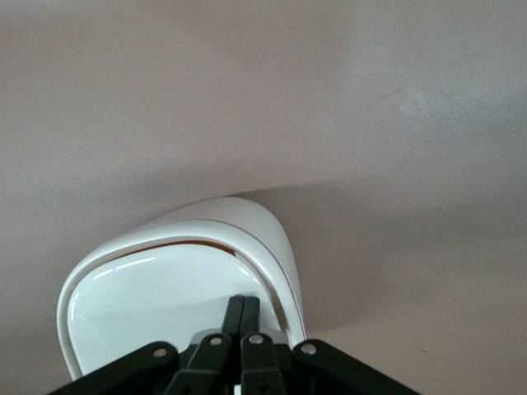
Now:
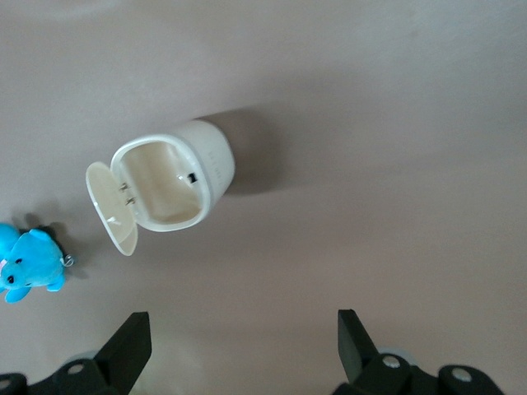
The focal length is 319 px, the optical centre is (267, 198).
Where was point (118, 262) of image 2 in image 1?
out of view
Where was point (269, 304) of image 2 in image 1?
out of view
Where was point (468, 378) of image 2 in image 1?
on the gripper
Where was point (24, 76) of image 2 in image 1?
out of view
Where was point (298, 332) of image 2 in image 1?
out of view
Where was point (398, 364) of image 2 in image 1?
on the gripper
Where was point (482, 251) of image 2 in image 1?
out of view
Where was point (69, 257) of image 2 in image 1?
out of view
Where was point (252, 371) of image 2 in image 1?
out of view
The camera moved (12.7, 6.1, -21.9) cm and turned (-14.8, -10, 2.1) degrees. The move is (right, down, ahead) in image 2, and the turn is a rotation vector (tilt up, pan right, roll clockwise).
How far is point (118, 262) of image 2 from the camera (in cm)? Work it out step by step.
Same point in image 1: out of view, so can't triangulate
Depth by eye ≈ 68.1 cm
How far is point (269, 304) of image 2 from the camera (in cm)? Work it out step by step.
Same point in image 1: out of view, so can't triangulate
Depth by eye ≈ 63.3 cm
